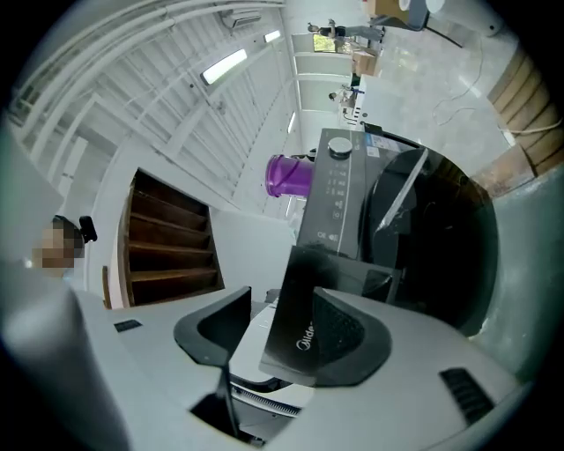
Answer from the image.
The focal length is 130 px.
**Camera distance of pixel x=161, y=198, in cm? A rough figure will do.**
Approx. 127 cm.

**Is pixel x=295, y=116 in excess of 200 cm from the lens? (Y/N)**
Y.

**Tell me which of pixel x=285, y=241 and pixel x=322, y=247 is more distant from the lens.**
Pixel x=285, y=241.

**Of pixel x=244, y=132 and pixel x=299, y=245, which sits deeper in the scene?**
Pixel x=244, y=132.

